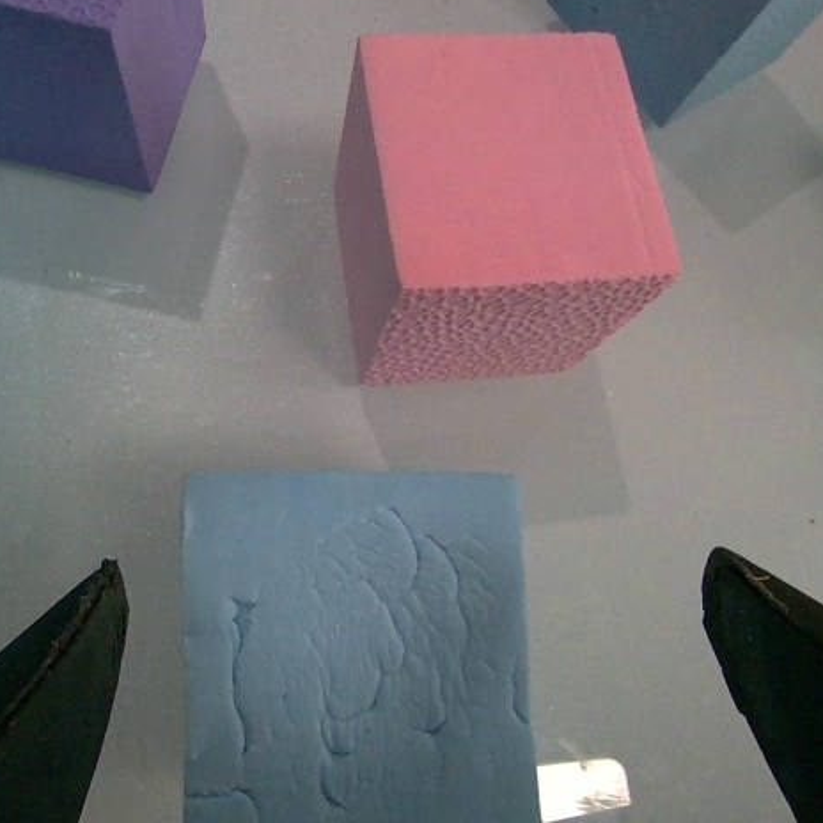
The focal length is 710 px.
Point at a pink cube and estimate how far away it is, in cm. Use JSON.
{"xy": [506, 238], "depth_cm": 13.8}
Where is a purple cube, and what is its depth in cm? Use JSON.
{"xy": [57, 70], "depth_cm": 15.9}
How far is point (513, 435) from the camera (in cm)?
19.5
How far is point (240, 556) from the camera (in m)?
0.12
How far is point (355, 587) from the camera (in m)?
0.12
